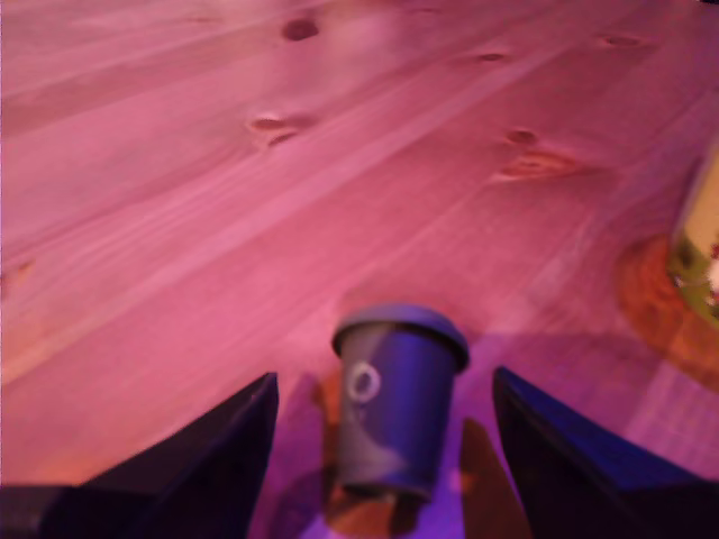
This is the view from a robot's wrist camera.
the depth at the reddish wooden table at (225, 170)? I need it in inches. Answer: 9.1
the depth at the small dark capsule at (397, 407)? I need it in inches. Answer: 4.5
the depth at the spot at (444, 405)? I need it in inches. Answer: 4.8
the depth at the spot at (548, 97)? I need it in inches. Answer: 11.7
